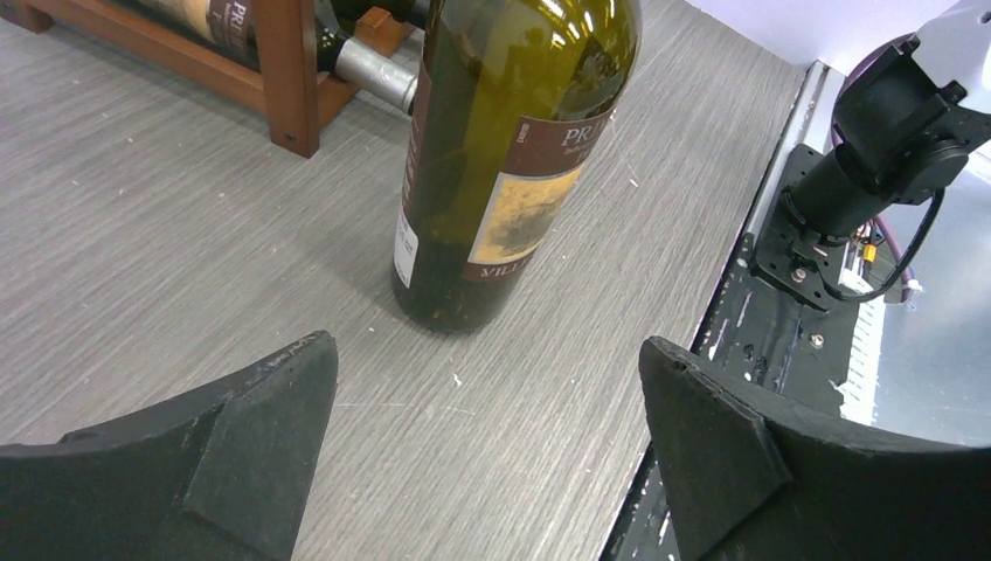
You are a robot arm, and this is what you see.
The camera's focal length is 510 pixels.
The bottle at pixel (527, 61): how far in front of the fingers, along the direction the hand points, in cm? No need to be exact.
approx. 7 centimetres

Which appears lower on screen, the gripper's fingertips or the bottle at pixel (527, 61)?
the gripper's fingertips

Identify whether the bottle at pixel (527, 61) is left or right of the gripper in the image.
right

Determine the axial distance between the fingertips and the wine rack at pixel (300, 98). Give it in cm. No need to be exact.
approx. 20 centimetres

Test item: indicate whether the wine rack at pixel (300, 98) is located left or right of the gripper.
left

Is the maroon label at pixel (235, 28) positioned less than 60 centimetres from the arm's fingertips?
yes

